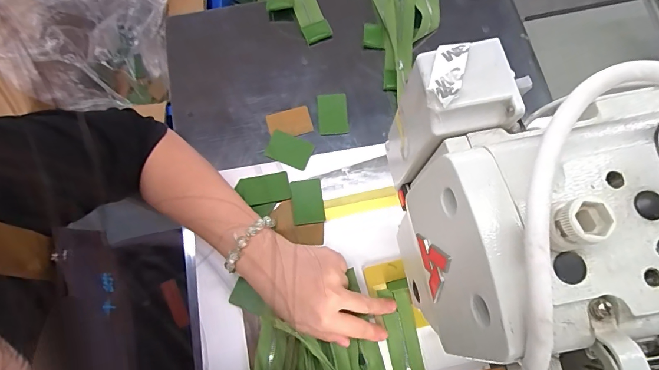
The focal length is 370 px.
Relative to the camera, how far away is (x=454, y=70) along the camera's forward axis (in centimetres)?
18.4

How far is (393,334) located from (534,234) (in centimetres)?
27.8

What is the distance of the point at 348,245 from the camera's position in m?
0.41

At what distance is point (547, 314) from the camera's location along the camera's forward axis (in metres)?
0.14

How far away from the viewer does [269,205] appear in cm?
42.0

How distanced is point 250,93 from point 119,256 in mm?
295

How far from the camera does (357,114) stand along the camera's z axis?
17.84 inches

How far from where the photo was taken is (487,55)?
0.19m

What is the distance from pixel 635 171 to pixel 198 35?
18.84 inches

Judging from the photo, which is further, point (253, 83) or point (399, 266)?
point (253, 83)

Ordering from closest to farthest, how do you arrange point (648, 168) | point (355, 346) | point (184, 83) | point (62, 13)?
point (648, 168)
point (355, 346)
point (184, 83)
point (62, 13)

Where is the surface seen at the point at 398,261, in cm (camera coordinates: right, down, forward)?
(7.4, 8.2, 39.8)

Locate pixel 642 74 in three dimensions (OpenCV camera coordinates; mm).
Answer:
(124, -44, 147)

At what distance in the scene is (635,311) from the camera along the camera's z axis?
145 mm

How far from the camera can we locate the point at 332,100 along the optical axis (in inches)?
17.91

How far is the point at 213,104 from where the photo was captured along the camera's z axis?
0.45 m

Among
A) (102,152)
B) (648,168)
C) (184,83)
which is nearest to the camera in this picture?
(648,168)

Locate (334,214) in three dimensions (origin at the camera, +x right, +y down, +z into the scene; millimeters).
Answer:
(6, 34, 418)

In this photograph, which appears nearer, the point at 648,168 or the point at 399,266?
the point at 648,168

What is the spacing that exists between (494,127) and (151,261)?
505 millimetres

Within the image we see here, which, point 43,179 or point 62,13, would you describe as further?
point 62,13

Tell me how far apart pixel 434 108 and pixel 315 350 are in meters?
0.25
